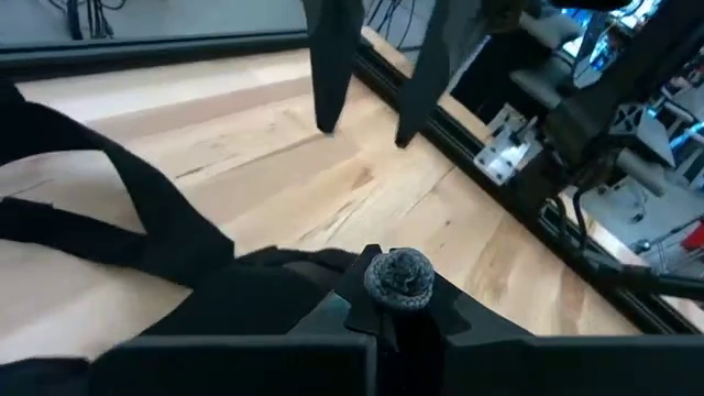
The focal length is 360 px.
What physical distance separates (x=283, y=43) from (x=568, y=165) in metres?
0.394

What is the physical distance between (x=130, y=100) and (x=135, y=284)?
179mm

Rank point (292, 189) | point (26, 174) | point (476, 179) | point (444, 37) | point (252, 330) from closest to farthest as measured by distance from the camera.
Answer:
point (444, 37), point (252, 330), point (26, 174), point (292, 189), point (476, 179)

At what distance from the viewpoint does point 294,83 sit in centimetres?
44.9

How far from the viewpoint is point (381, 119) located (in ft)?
1.603

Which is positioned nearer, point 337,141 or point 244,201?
point 244,201

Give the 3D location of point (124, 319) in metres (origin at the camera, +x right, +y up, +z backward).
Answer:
(-0.134, -0.069, -0.206)

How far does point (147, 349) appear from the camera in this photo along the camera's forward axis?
34 mm

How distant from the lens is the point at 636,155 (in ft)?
2.415

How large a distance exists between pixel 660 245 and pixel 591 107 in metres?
3.030

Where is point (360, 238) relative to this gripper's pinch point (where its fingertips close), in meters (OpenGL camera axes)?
(-0.005, -0.015, -0.224)

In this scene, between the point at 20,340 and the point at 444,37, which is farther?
the point at 20,340

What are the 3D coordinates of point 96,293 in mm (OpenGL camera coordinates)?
(-153, -54, -208)

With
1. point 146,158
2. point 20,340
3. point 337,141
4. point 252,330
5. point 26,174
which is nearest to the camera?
point 252,330

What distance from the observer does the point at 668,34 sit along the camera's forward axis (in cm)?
31.9

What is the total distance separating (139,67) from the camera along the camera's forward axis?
340 millimetres

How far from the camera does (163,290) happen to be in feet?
0.736

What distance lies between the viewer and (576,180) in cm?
42.7

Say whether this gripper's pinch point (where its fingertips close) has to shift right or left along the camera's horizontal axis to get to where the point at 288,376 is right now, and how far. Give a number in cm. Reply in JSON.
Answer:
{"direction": "left", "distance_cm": 1.7}

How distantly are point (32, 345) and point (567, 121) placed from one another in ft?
1.617

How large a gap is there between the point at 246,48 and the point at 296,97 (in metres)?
0.086

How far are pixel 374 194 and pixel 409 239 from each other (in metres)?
0.061

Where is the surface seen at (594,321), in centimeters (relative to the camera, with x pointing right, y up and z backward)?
(28.5, -14.4, -42.0)

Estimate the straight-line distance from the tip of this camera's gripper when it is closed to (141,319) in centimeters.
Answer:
17.6

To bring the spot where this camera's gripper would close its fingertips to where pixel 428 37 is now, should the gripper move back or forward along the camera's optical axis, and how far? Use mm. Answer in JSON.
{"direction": "forward", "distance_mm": 22}

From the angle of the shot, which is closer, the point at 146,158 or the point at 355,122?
the point at 146,158

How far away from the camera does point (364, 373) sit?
0.116 feet
